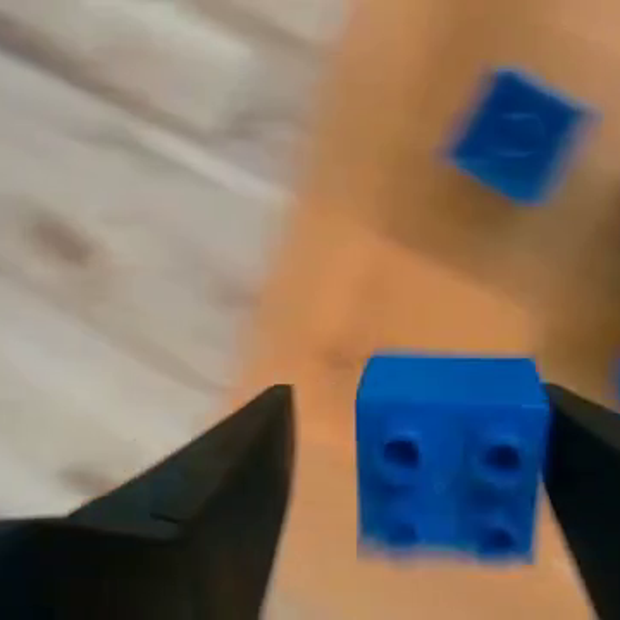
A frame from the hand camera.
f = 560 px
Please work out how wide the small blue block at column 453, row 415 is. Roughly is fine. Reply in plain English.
The real-world width of the small blue block at column 453, row 415 is close to 1 inch.
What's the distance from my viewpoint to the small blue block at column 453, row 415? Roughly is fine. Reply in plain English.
From the look of it, the small blue block at column 453, row 415 is 4 inches from the camera.
